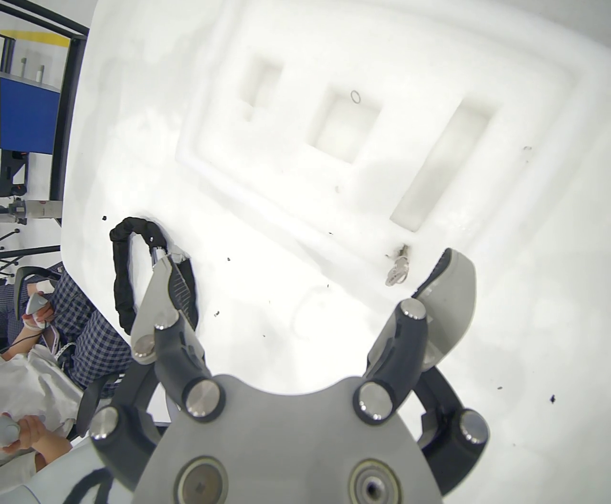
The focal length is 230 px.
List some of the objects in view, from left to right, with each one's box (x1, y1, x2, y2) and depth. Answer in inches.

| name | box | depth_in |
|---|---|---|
| black chair | [13, 266, 122, 441] | 22.0 |
| white foam tray | [177, 0, 609, 309] | 7.0 |

